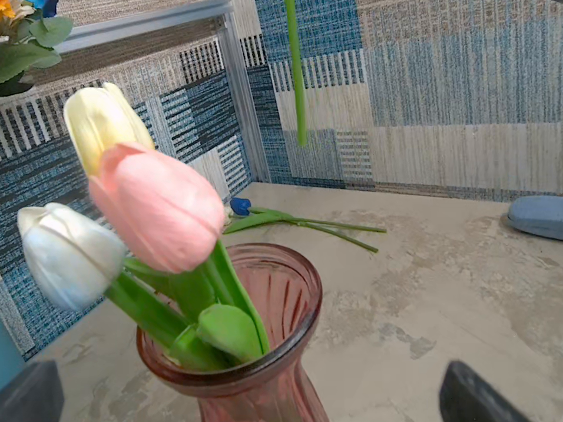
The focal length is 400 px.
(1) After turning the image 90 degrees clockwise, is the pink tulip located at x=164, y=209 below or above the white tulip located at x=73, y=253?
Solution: below
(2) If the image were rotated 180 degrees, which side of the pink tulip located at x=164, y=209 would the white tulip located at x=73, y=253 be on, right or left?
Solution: right
